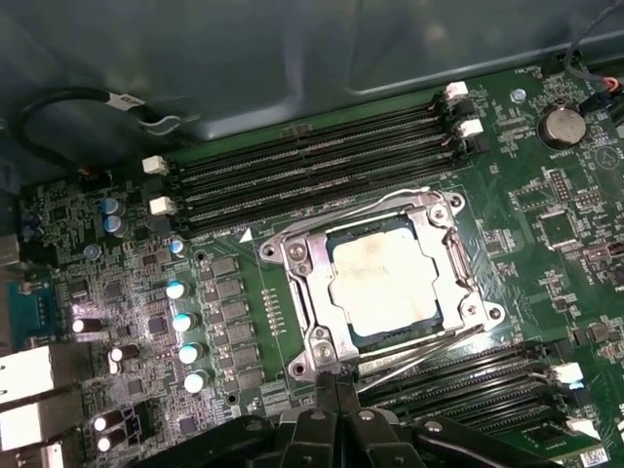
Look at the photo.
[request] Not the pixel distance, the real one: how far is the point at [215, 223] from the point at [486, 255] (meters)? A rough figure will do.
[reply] 0.13 m
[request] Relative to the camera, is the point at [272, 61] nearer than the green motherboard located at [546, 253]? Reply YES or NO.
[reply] YES
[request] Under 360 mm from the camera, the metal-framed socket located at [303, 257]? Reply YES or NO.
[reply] YES
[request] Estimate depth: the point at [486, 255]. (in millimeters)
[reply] 187 mm
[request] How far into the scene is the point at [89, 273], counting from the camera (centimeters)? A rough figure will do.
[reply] 18 cm
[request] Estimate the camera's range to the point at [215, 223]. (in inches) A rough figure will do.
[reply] 7 in
